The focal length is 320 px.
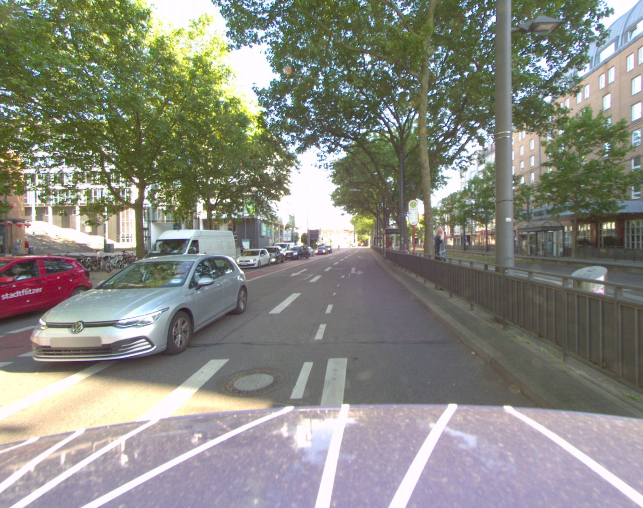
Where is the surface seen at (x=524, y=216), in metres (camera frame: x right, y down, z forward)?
(23.87, -4.42, 35.43)

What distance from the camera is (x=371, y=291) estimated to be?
10.9 m

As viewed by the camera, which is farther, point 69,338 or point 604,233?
point 604,233

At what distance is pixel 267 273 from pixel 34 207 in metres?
54.5

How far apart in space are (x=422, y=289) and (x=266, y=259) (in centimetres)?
1754

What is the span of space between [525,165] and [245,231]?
170 ft

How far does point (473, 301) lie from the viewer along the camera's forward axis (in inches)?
231

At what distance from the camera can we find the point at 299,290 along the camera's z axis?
11816 millimetres

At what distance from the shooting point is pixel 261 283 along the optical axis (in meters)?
14.5

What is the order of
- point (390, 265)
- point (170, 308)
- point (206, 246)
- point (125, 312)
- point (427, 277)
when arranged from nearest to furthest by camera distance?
point (125, 312), point (170, 308), point (427, 277), point (206, 246), point (390, 265)

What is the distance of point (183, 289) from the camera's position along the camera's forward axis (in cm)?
538

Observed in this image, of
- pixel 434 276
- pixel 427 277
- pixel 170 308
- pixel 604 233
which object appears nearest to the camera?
pixel 170 308

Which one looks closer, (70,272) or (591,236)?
(70,272)

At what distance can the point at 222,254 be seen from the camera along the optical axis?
17.7 metres

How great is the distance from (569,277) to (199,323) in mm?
16015

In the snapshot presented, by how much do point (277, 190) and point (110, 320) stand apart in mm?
30160

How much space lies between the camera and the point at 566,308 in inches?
125

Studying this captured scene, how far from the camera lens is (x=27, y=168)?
20.4m

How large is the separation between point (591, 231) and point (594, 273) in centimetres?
3007

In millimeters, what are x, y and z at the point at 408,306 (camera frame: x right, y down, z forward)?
(2261, 1366, 8082)

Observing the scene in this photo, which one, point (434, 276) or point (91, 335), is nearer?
point (91, 335)

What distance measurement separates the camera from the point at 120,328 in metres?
4.24

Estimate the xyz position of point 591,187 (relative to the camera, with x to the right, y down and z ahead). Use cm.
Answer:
(1864, -460, 2038)
